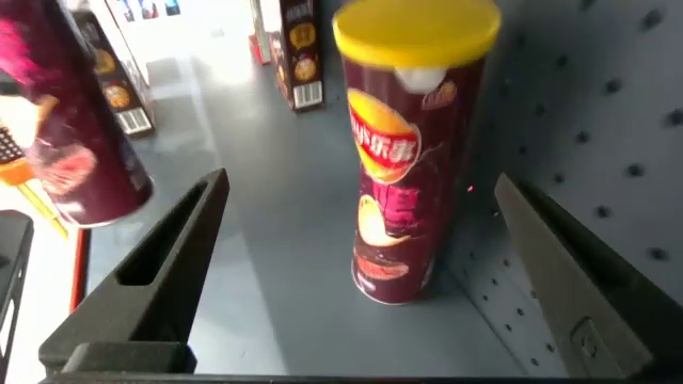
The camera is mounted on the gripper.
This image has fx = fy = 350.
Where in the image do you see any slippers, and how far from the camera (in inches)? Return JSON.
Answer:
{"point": null, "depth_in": null}
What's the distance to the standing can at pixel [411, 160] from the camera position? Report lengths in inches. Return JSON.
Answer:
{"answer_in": 6.5}
